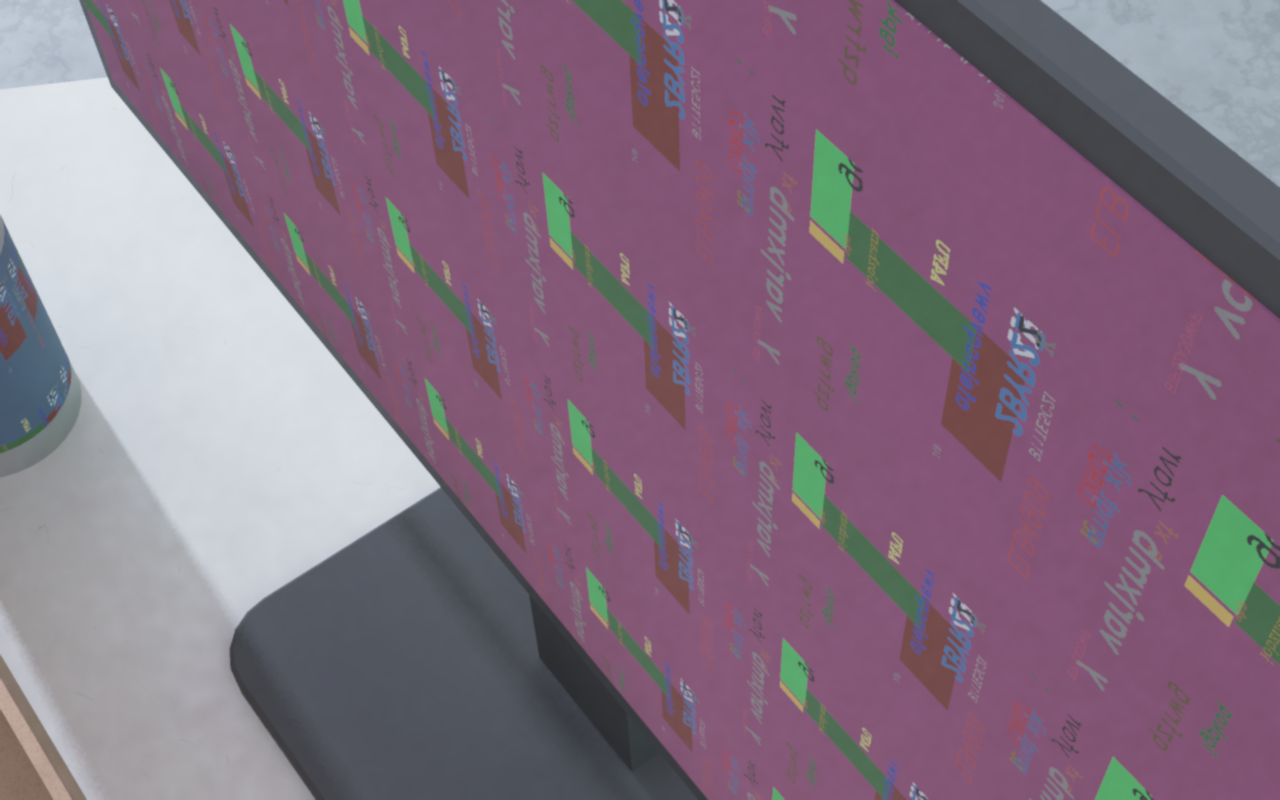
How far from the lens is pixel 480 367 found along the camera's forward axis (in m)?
0.498

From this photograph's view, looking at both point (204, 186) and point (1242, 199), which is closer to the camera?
point (1242, 199)

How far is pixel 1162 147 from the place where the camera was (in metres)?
0.218

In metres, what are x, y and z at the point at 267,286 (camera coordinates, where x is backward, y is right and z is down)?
(-0.784, -0.154, -0.047)

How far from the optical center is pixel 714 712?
48.6 cm

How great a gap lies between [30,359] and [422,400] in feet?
0.685

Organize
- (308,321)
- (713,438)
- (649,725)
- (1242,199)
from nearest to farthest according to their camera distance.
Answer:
(1242,199)
(713,438)
(649,725)
(308,321)

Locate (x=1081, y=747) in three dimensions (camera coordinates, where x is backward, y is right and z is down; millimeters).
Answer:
(-316, 74, 58)

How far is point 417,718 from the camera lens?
0.659 metres

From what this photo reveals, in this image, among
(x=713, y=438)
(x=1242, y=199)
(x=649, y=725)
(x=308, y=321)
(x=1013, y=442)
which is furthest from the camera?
(x=308, y=321)

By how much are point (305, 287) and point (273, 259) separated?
2.5 centimetres

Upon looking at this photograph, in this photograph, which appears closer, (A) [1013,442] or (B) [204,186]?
(A) [1013,442]

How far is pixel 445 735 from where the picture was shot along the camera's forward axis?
655 millimetres

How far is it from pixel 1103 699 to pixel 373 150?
0.818 feet

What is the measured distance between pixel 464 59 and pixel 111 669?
376 mm

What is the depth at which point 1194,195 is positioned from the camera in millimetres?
215

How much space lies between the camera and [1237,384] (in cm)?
22.7

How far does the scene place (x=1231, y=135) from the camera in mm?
1630

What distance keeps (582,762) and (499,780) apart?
29mm

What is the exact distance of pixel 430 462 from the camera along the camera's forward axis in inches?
23.83

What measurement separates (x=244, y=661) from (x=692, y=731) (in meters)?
0.223

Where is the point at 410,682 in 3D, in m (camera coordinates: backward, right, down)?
(-0.667, -0.081, 0.100)

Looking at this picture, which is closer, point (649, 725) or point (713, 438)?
point (713, 438)
